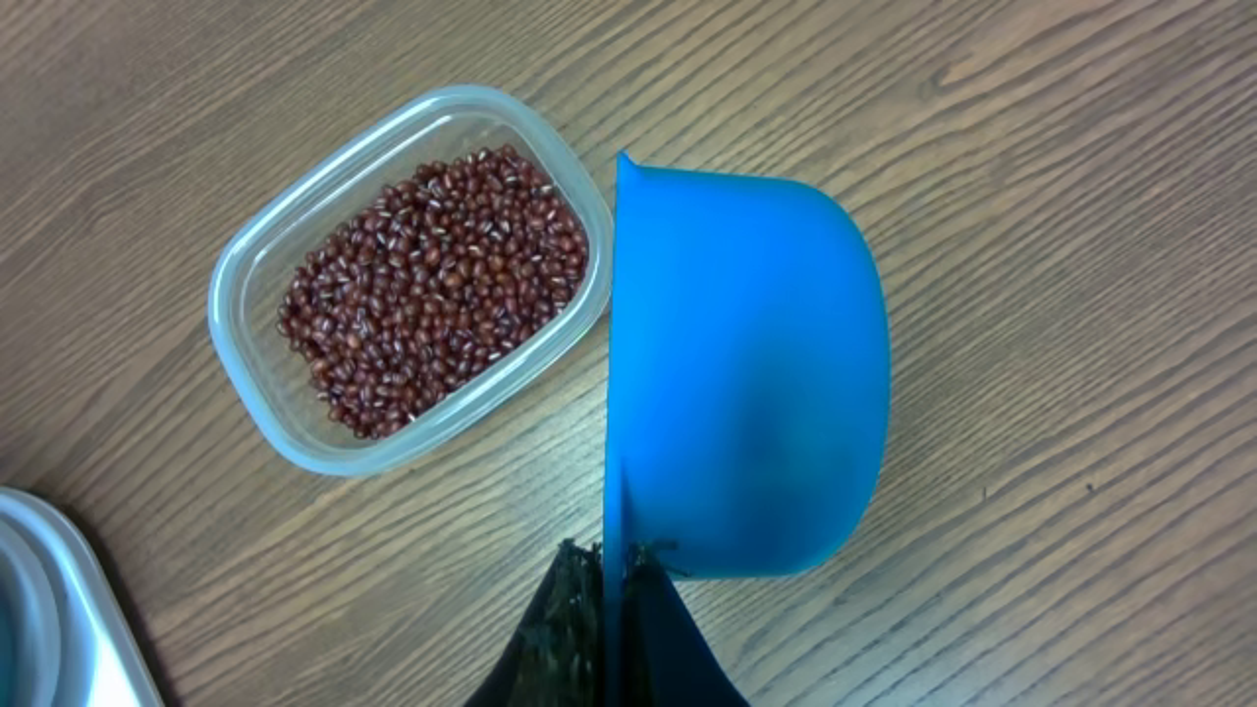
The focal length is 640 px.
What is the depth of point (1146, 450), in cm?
27.4
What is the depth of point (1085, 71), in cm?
29.1
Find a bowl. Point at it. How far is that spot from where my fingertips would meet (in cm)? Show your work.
Where the fingertips would meet: pixel (621, 584), depth ~ 9.5 cm
Bowl: pixel (460, 118), depth ~ 25.9 cm
Forward = object depth - fingertip depth = 25.9 - 9.5 = 16.4 cm
Right of the fingertips ~ -6.6 cm
Down from the fingertips ~ -12.9 cm
Distance = sqrt(forward**2 + right**2 + down**2) = sqrt(16.4**2 + (-6.6)**2 + (-12.9)**2) = 21.9 cm
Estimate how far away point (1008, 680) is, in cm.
27.3
